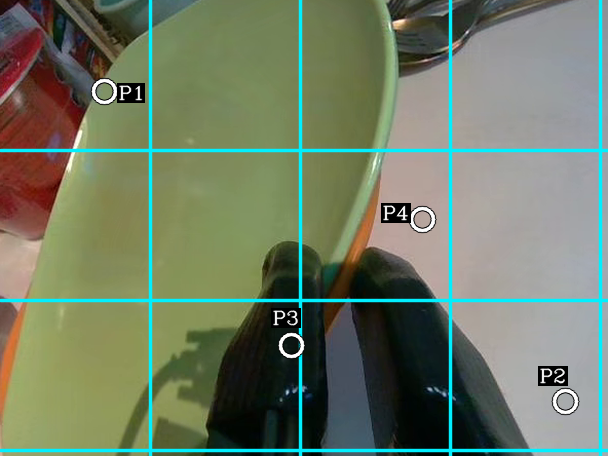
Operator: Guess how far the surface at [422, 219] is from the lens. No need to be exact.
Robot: 17 centimeters
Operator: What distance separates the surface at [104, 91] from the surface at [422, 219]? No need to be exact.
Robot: 20 centimeters
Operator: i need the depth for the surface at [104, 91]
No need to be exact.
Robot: 24 centimeters
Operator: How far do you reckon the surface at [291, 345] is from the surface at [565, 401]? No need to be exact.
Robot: 10 centimeters
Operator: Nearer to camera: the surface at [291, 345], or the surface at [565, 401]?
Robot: the surface at [291, 345]
